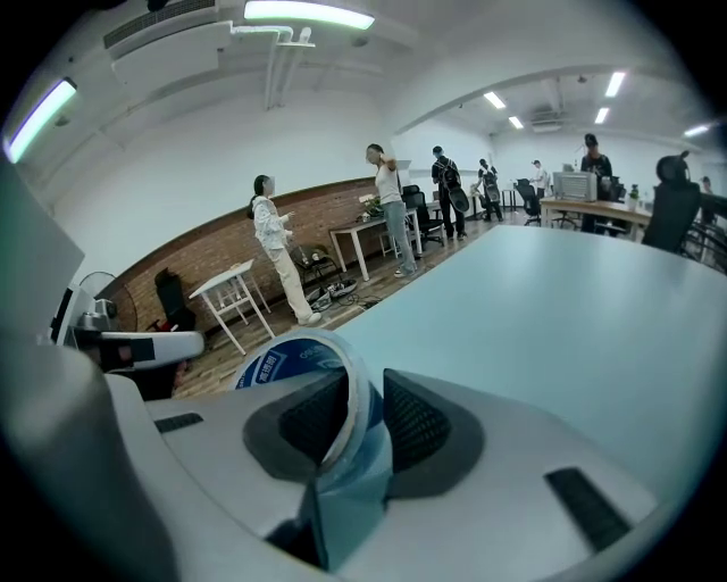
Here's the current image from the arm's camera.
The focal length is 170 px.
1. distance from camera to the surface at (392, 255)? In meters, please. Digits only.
2.912
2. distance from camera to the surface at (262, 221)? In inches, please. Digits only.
51.0
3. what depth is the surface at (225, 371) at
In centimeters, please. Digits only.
124.8
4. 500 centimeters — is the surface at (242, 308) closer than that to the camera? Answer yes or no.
yes
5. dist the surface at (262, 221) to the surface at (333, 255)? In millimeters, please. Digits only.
1458
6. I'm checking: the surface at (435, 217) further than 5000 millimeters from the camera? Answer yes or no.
no
